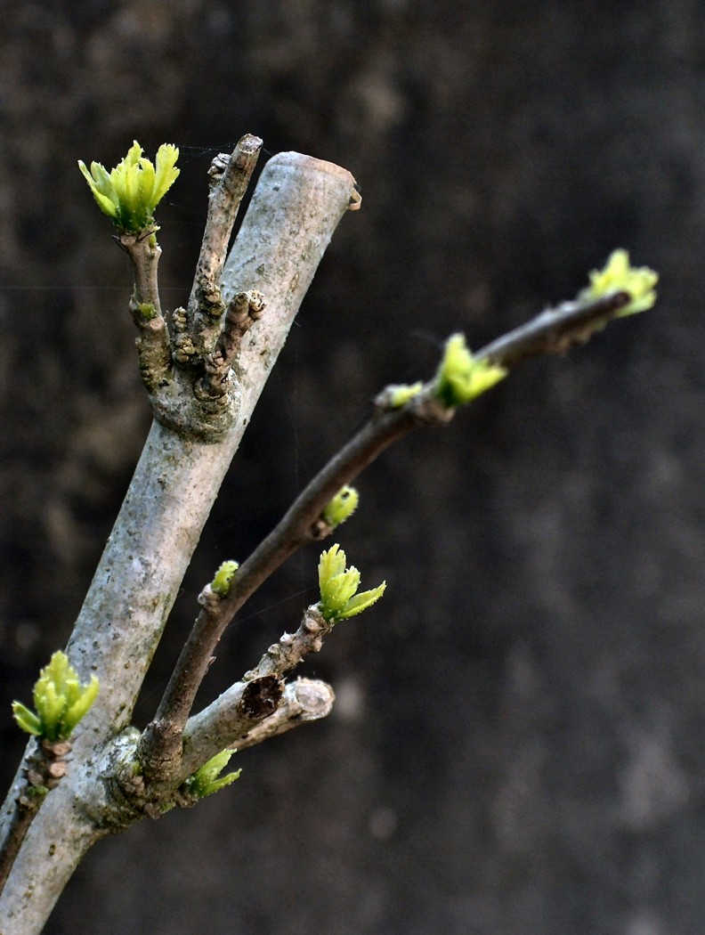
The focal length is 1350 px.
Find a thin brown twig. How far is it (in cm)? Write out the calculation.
Position in the image: (321, 493)
Endpoints: (138, 752), (625, 292)
Apparent span = √((625 - 138)² + (752 - 292)²) = 670 px
Real span ≈ 10.8 cm
Distance = focal length · real span / apparent span = 1350 · 10.8 / 670 = 21.8 cm
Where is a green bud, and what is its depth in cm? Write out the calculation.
Position in the image: (133, 186)
Endpoints: (100, 208), (178, 155)
Apparent span = √((178 - 100)² + (208 - 155)²) = 94 px
Real span ≈ 1.7 cm
Distance = focal length · real span / apparent span = 1350 · 1.7 / 94 = 24.4 cm
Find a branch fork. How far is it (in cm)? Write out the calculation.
Position in the image: (201, 324)
Endpoints: (179, 431), (221, 153)
Apparent span = √((221 - 179)² + (431 - 153)²) = 281 px
Real span ≈ 5.6 cm
Distance = focal length · real span / apparent span = 1350 · 5.6 / 281 = 26.9 cm
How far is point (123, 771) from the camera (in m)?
0.262
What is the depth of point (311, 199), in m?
0.292
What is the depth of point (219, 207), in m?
0.266
